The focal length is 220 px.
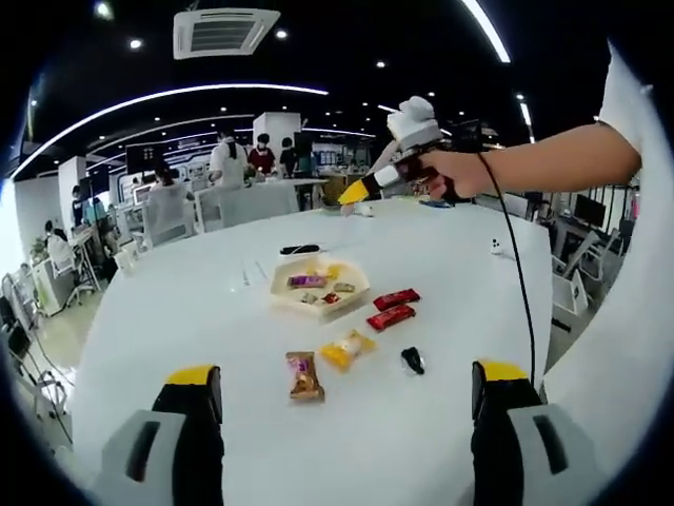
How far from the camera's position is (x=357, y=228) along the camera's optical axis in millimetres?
900

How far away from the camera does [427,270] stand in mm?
565

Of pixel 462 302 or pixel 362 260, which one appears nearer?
pixel 462 302

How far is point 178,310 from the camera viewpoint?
1.271 ft

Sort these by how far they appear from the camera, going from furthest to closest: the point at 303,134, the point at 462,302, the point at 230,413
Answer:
the point at 303,134
the point at 462,302
the point at 230,413

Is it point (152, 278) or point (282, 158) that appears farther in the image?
point (282, 158)

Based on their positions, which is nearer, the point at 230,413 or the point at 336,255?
the point at 230,413

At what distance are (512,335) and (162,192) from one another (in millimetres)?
2449

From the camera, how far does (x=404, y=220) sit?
3.342ft

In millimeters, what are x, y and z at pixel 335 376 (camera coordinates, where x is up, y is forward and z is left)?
(-159, 278, 10)

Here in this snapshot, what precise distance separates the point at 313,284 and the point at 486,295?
40.4 centimetres

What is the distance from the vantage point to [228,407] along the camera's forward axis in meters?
0.215

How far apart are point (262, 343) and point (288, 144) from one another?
4463 mm

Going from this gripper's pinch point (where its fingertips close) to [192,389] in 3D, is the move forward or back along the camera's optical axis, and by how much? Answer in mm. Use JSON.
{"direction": "back", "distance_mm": 59}

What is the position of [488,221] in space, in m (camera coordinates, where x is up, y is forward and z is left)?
(0.237, 1.109, -0.866)

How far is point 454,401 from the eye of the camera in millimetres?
224

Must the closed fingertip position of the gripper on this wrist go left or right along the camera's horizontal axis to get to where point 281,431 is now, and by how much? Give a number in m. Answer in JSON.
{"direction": "left", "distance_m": 0.069}

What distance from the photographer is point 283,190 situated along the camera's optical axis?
119.4cm

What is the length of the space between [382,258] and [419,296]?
210 millimetres

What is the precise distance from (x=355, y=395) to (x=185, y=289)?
1.588 feet

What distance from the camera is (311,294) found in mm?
442

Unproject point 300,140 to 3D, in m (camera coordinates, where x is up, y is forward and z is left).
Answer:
(2.283, 3.713, 0.797)

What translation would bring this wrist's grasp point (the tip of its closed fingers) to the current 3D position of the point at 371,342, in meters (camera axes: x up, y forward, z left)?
(-0.071, 0.196, -0.045)

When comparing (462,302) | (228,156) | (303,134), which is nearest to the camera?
(462,302)

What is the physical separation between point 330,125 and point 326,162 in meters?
1.213

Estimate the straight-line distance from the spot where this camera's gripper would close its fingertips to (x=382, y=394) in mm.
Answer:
182

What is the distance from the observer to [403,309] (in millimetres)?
395
